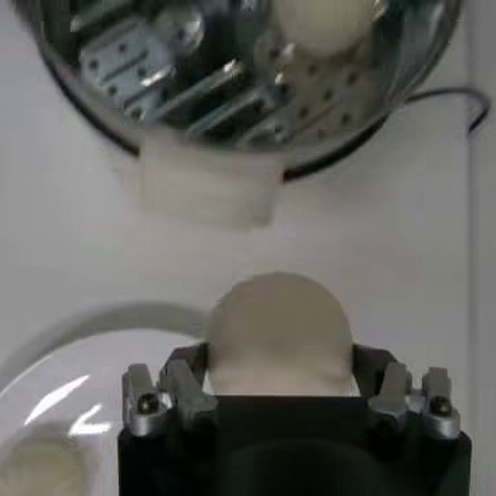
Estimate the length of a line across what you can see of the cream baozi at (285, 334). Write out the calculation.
Physical span ≈ 7.5 cm
Endpoints: (206, 334), (351, 334)
Span in the image = 351 - 206 = 145 px
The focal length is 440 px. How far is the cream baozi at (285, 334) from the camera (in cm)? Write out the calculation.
Distance from the camera = focal length · physical span / span in the image = 440 · 7.5 / 145 = 22.8 cm
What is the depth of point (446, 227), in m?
0.497
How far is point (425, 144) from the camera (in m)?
0.507
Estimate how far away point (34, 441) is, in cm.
38.7
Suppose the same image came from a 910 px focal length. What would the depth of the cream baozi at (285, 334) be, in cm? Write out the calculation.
Distance from the camera = focal length · physical span / span in the image = 910 · 7.5 / 145 = 47.1 cm
